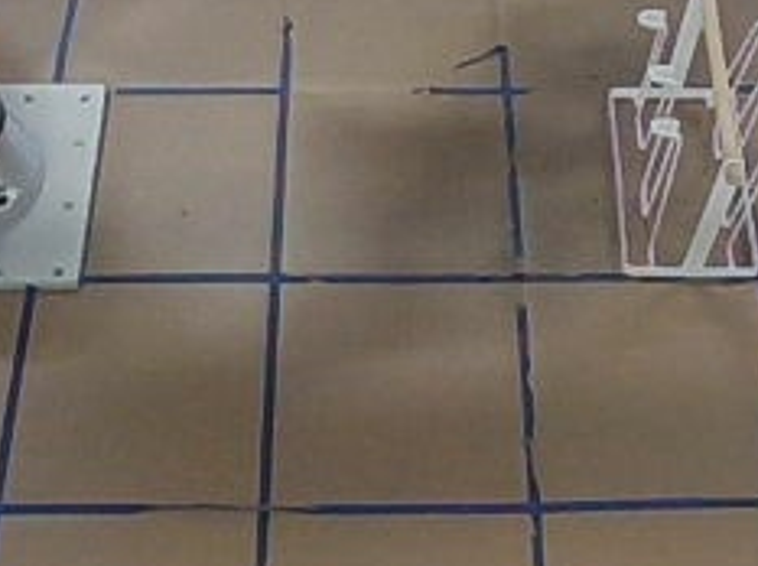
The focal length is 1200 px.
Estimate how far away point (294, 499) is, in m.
1.065
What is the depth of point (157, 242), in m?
1.202
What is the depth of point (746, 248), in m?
1.184
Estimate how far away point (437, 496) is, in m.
1.064
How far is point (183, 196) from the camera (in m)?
1.228
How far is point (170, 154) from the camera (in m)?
1.255
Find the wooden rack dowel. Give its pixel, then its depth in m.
(727, 141), 1.031 m
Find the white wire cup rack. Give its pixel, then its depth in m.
(691, 170), 1.232 m
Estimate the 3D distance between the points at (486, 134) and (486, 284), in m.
0.184
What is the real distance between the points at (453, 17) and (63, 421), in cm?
62.4
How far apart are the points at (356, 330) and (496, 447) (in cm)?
17.8
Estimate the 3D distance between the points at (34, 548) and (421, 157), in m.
0.546
